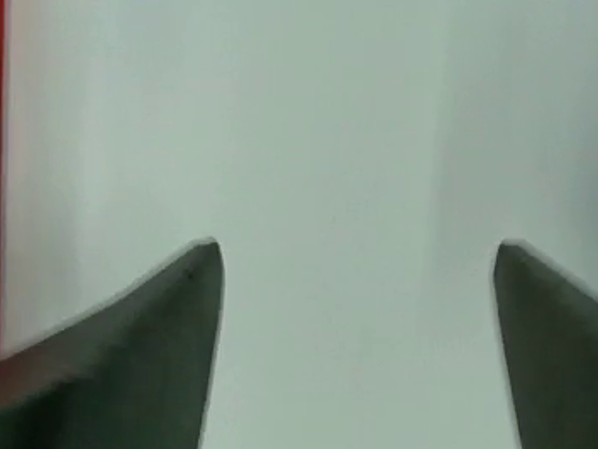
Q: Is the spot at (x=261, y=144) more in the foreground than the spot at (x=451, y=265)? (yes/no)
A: No
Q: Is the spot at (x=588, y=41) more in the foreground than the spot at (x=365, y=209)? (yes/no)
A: Yes
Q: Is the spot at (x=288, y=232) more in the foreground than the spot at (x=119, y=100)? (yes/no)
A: Yes
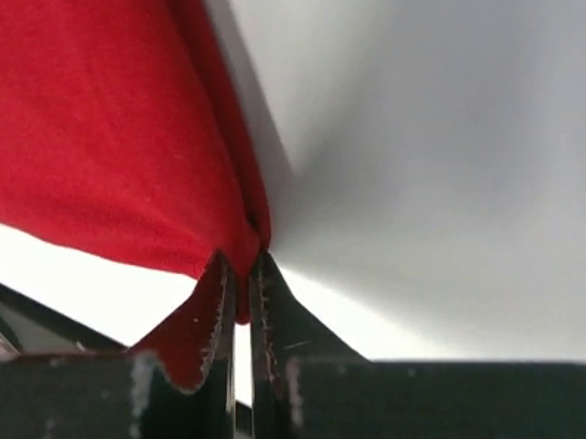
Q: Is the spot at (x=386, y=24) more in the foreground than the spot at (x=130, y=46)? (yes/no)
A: Yes
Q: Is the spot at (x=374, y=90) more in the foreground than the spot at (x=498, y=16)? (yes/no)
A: No
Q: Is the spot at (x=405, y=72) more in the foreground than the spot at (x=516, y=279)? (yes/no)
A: Yes
